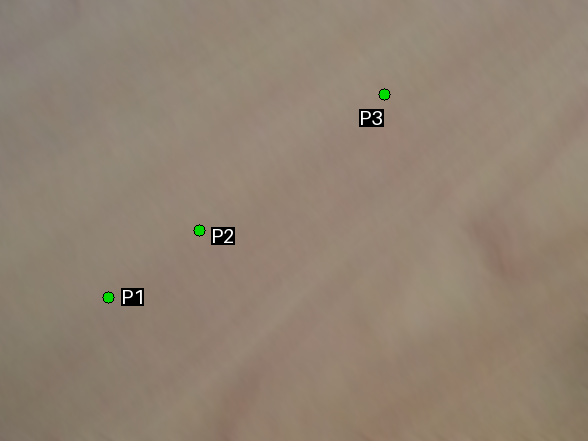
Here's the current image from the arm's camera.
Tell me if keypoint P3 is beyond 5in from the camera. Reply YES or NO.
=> YES
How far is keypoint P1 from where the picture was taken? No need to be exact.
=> 9in
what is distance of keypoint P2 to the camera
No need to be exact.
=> 9in
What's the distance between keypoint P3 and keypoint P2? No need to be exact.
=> 3in
